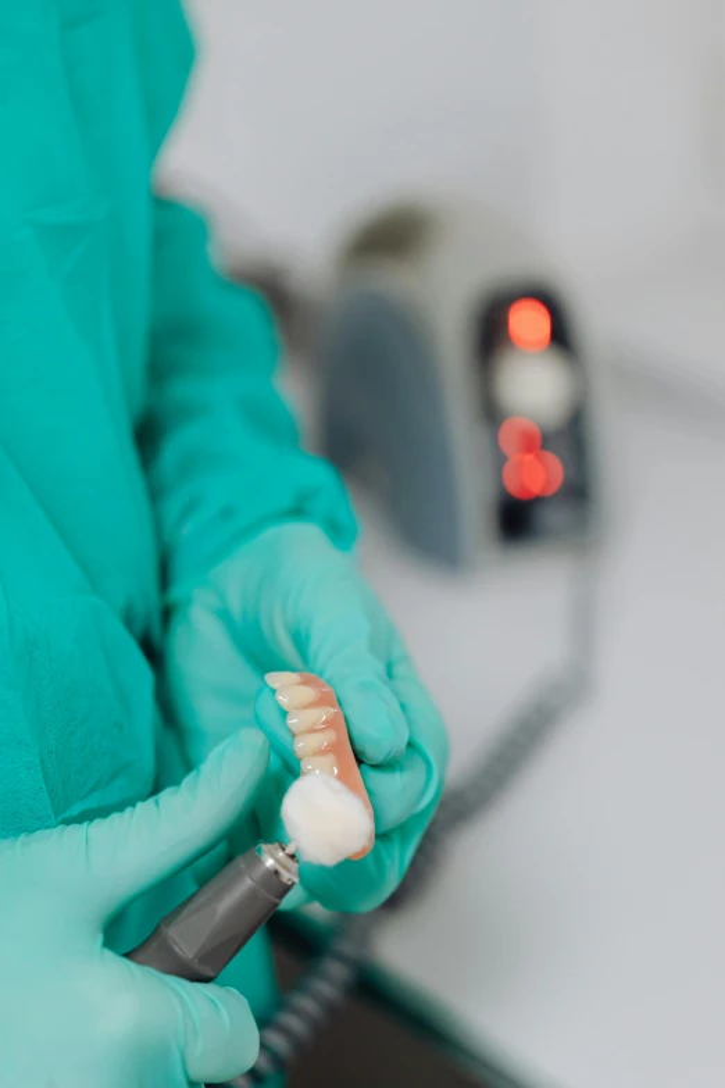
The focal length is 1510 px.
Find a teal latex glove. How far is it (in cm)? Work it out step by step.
Location: (324, 641)
Opposite edges: (232, 555), (407, 863)
Size in pixels = sqrt((407 - 232)^2 + (863 - 555)^2) = 354 px
Real size ≈ 14.3 cm
Distance from the camera = focal length * real size / size in pixels = 1510 * 14.3 / 354 = 61.0 cm
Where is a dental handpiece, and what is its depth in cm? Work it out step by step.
Location: (221, 915)
Opposite edges: (157, 970), (293, 853)
Size in pixels = sqrt((293 - 157)^2 + (970 - 853)^2) = 179 px
Real size ≈ 5.9 cm
Distance from the camera = focal length * real size / size in pixels = 1510 * 5.9 / 179 = 49.8 cm
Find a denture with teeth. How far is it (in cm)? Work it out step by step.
Location: (322, 774)
Opposite edges: (302, 673), (340, 860)
Size in pixels = sqrt((340 - 302)^2 + (860 - 673)^2) = 191 px
Real size ≈ 6.3 cm
Distance from the camera = focal length * real size / size in pixels = 1510 * 6.3 / 191 = 49.8 cm
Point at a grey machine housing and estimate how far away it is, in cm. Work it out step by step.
Location: (445, 377)
Opposite edges: (409, 202), (475, 557)
Size in pixels = sqrt((475 - 409)^2 + (557 - 202)^2) = 361 px
Real size ≈ 23.0 cm
Distance from the camera = focal length * real size / size in pixels = 1510 * 23.0 / 361 = 96.2 cm
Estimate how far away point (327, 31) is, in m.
1.117
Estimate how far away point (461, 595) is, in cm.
96.4
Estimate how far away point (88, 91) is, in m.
0.582
